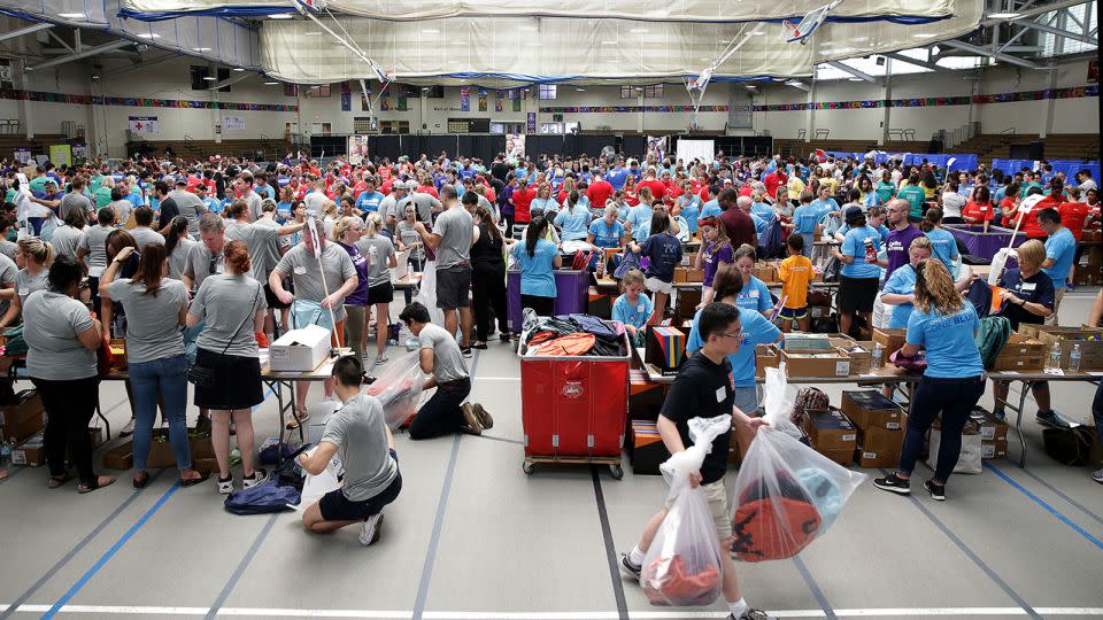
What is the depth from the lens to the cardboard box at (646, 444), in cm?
540.2
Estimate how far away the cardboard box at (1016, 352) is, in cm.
545.3
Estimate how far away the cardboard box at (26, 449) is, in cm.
546.9
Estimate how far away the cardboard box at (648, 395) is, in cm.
560.5
